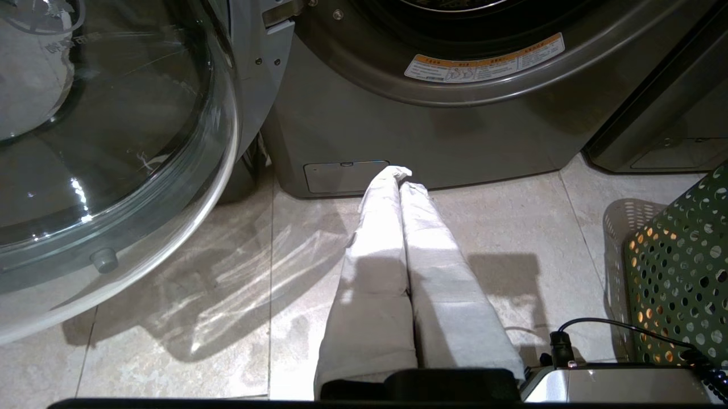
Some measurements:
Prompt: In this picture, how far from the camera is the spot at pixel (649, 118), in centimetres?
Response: 66.8 cm

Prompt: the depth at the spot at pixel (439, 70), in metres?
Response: 0.524 m

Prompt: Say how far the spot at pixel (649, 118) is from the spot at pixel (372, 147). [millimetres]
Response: 514 mm

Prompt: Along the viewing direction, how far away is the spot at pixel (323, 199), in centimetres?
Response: 78.7 cm

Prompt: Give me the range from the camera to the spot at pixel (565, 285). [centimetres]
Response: 71.2 cm

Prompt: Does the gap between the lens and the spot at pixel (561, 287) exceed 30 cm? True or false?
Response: true

